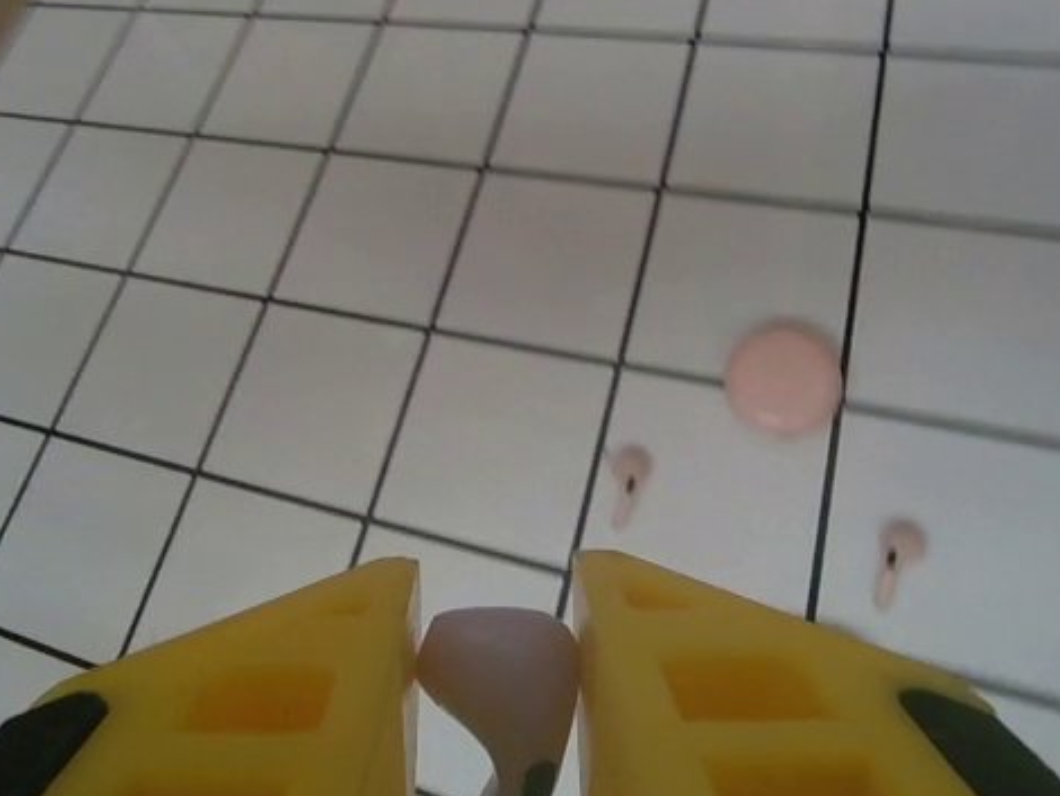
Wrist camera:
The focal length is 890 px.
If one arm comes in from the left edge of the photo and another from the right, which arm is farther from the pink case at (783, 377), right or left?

Left

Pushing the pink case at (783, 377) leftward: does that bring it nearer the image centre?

Yes

